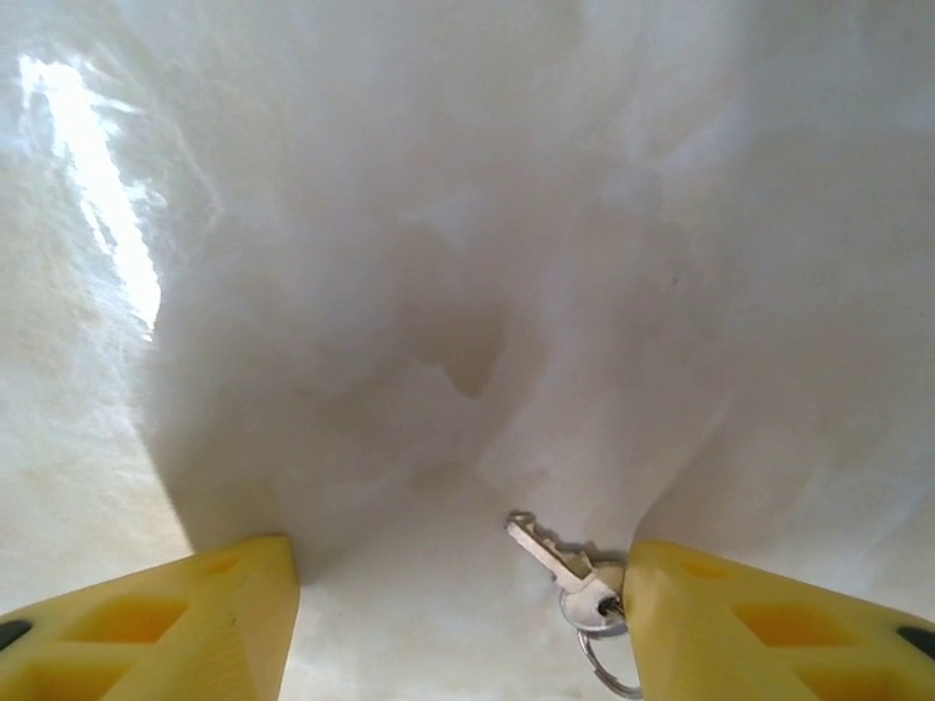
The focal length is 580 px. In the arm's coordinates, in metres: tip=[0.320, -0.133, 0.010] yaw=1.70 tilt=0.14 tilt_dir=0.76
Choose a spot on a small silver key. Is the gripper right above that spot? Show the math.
Small silver key: at (589, 584)
Where the gripper would land: (462, 565)
Error right in the image ≈ 0.022 m
Error up in the image ≈ -0.005 m
Image right, in the arm's axes = (cos(yaw), sin(yaw)) = (cos(1.70), sin(1.70)) = (-0.129, 0.992)
Image up, in the arm's axes = (-sin(yaw), cos(yaw)) = (-0.992, -0.129)
Move = error right × image right + error up × image up = 0.022 × (-0.129, 0.992) + (-0.005) × (-0.992, -0.129) = (0.002, 0.022) m
Goal = tip + move = (0.320, -0.133) + (0.002, 0.022) = (0.322, -0.111) m
Distance to move = √(0.002² + 0.022²) = 0.022 m
Lined up (within 0.02 m)? 0.022 ≥ 0.02, so no
